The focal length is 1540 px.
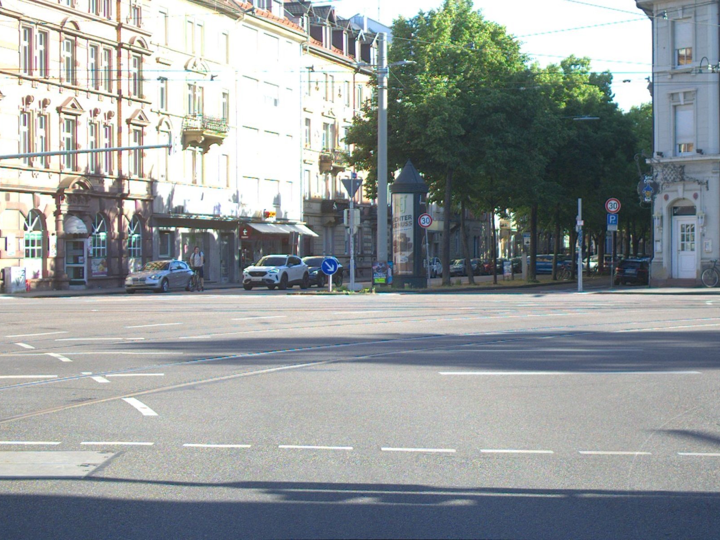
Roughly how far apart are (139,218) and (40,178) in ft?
30.4

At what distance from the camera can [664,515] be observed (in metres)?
8.67

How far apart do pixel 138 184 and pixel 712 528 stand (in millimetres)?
66995

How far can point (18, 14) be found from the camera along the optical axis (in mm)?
63202

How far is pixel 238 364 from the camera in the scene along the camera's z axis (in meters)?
18.1

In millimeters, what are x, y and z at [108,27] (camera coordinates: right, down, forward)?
(-11607, -11095, 71219)

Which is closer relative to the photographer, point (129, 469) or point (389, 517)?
point (389, 517)

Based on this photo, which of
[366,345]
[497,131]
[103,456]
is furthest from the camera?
[497,131]

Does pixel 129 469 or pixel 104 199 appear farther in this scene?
pixel 104 199

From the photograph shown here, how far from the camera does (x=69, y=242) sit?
6764 cm

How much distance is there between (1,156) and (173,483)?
50924mm

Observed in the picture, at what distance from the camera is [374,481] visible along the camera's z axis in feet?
31.2

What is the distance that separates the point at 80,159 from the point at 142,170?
5654mm

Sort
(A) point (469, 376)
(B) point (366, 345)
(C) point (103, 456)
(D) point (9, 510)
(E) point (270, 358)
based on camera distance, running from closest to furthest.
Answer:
1. (D) point (9, 510)
2. (C) point (103, 456)
3. (A) point (469, 376)
4. (E) point (270, 358)
5. (B) point (366, 345)

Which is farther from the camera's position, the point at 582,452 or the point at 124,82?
the point at 124,82

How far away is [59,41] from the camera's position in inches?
2644

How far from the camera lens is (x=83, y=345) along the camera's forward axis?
21.4 meters

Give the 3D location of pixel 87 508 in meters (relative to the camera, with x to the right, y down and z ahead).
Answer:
(-1.49, 1.29, 8.47)

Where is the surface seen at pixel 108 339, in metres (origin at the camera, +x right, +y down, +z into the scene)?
(-3.69, 1.02, 22.69)

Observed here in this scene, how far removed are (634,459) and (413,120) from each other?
5848 cm

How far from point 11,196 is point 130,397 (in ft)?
165

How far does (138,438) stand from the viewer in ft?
37.4

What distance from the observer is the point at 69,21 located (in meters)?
67.4
